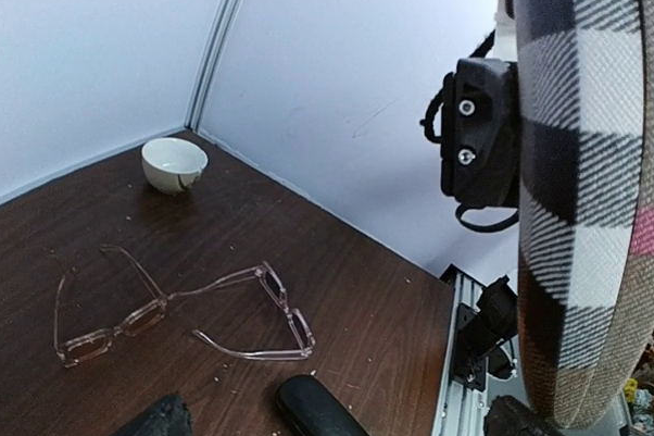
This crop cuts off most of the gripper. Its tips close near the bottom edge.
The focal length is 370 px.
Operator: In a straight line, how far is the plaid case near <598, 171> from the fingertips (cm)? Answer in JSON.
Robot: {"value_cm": 8.8}
